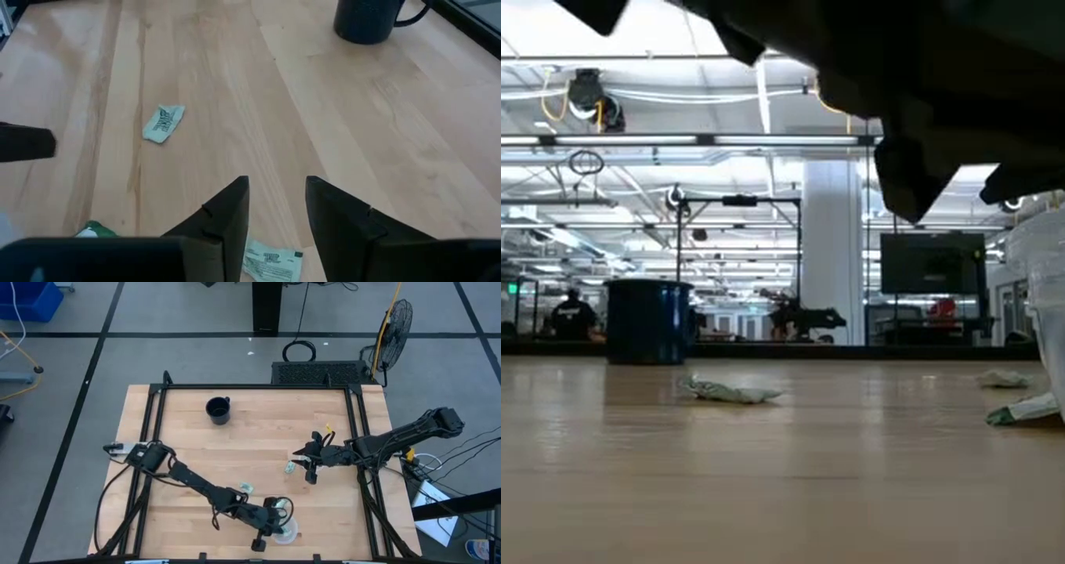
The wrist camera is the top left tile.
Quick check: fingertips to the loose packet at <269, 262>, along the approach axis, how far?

Close to 64 millimeters.

